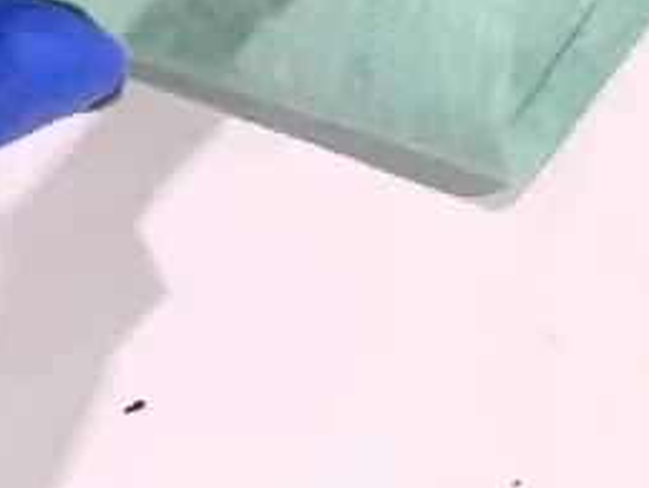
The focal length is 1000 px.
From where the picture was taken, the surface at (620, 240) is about 11.0 centimetres away.
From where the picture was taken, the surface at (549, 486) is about 10.6 centimetres away.
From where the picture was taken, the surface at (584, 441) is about 10.6 centimetres away.
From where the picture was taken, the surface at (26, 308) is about 11.6 centimetres away.
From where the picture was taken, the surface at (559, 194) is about 11.1 centimetres away.
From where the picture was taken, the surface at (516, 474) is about 10.6 centimetres away.
